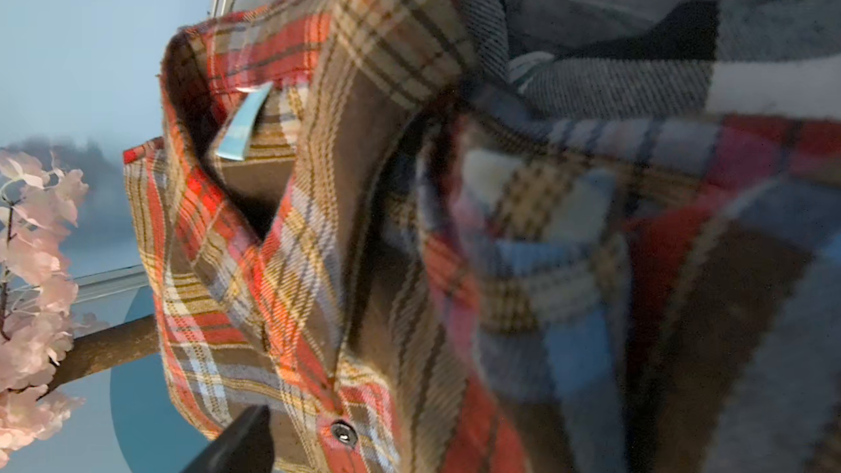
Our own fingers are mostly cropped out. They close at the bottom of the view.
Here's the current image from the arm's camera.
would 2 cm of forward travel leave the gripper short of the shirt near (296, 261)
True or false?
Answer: True
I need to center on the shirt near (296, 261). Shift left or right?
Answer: Left
